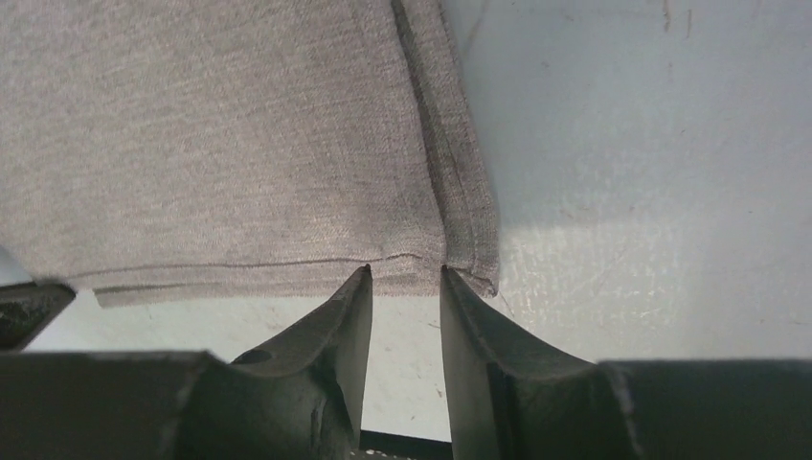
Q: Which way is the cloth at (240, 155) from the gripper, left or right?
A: Left.
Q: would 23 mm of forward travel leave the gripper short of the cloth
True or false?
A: True.
